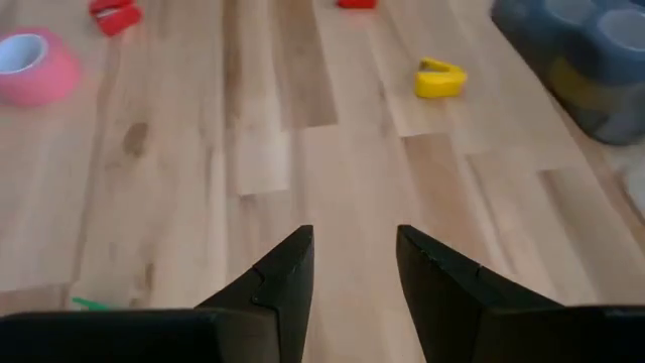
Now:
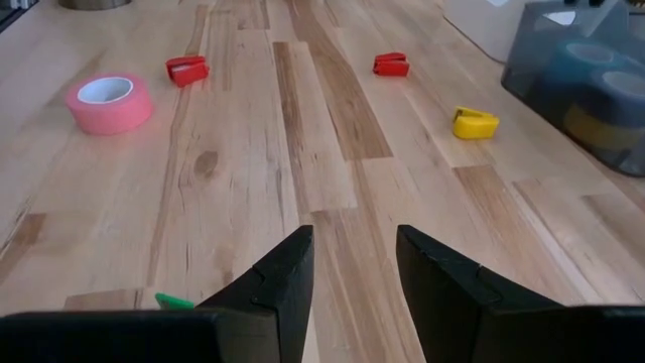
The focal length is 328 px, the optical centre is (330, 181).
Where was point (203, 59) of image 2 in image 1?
[131, 0]
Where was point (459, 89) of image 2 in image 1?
[435, 25]
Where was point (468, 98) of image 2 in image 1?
[443, 39]
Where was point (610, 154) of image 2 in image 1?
[589, 117]
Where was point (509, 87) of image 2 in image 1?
[497, 20]
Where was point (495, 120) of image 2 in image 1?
[462, 75]
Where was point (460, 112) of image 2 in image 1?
[423, 65]
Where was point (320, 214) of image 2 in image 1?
[248, 197]
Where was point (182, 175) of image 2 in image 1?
[110, 154]
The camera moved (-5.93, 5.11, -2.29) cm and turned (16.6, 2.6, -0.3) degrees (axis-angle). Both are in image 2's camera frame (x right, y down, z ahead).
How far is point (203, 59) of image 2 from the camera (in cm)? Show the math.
Match in image 1: (131, 0)
Lens distortion: small
Corrected for the turn = (131, 0) rotated by (-16.6, -2.6, 0.3) degrees = (133, 106)
Parallax in x = 133 - 203 = -70 px
Pixels from centre = 133 - 330 = -197 px
Depth = (focal length × move right - pixels from centre × move ahead) / parallax = (328 × (-5.93) - (-197) × (-2.29)) / (-70) = (-1945.04 - 451.13) / (-70) = -2396.17 / (-70) = 34.2 cm
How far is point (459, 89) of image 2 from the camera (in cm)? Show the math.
Match in image 1: (435, 25)
Lens distortion: small
Corrected for the turn = (435, 25) rotated by (-16.6, -2.6, 0.3) degrees = (411, 132)
Parallax in x = 411 - 459 = -48 px
Pixels from centre = 411 - 330 = 81 px
Depth = (focal length × move right - pixels from centre × move ahead) / parallax = (328 × (-5.93) - 81 × (-2.29)) / (-48) = (-1945.04 - (-185.49)) / (-48) = -1759.55 / (-48) = 36.7 cm
